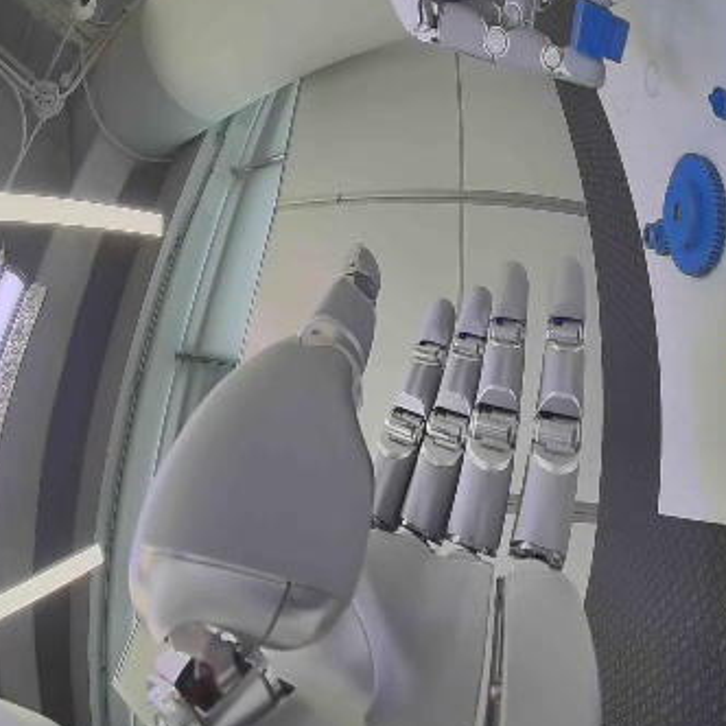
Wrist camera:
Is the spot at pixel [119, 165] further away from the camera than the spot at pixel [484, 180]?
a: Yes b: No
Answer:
a
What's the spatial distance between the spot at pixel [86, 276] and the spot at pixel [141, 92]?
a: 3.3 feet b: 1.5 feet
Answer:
a
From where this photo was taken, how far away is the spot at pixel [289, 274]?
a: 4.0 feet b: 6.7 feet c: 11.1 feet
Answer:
a
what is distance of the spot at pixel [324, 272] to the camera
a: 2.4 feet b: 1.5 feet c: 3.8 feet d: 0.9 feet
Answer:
c
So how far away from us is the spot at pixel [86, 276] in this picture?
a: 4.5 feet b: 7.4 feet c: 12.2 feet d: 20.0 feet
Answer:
a
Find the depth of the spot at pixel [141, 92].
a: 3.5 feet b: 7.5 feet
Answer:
a
